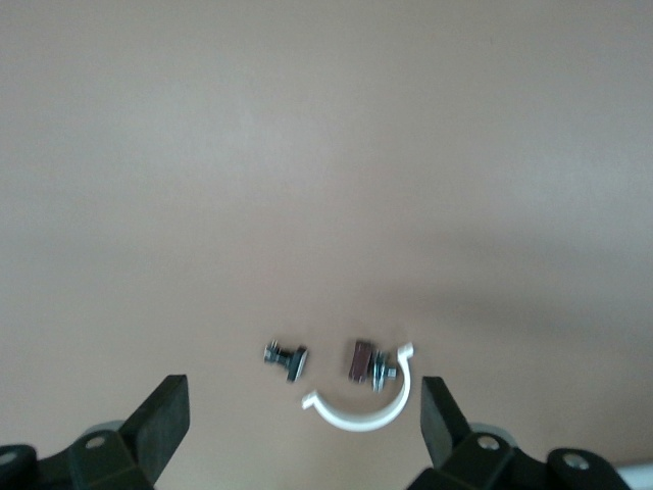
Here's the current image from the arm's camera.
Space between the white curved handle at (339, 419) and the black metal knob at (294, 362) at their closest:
3.7cm
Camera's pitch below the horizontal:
81°
